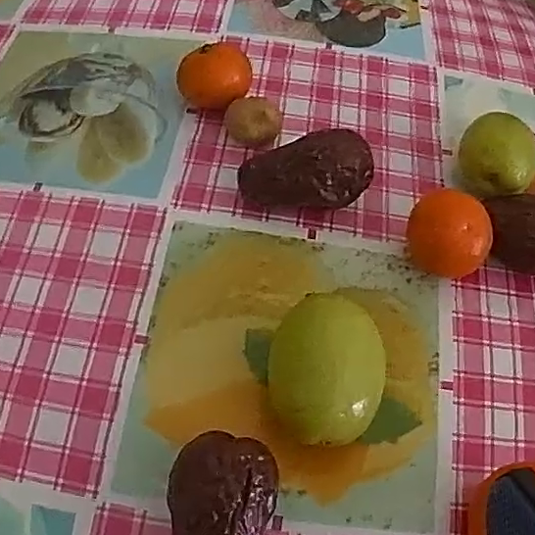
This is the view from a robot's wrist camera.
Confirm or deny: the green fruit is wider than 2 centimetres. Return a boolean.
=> true
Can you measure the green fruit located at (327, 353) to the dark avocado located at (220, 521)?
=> 6.2 centimetres
